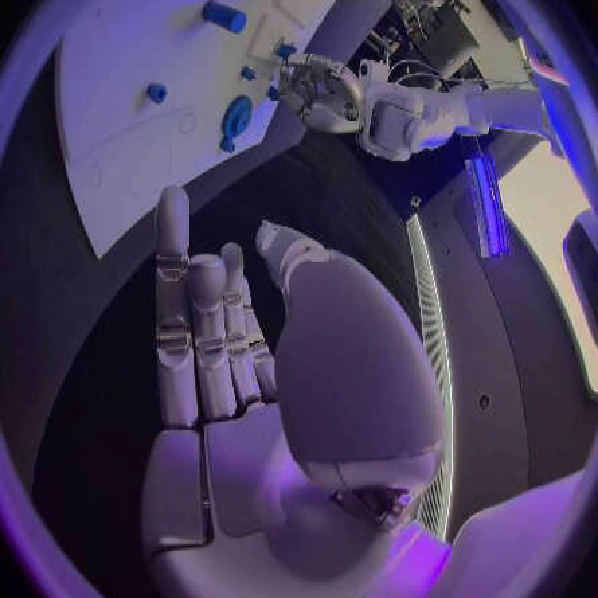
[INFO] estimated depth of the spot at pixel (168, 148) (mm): 152
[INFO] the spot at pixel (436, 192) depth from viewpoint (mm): 2188
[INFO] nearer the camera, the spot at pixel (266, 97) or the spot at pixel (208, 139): spot at pixel (208, 139)
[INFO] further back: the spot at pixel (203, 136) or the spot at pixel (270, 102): spot at pixel (270, 102)
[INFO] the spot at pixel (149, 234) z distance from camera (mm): 220
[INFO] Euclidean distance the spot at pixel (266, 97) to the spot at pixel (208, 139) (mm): 144
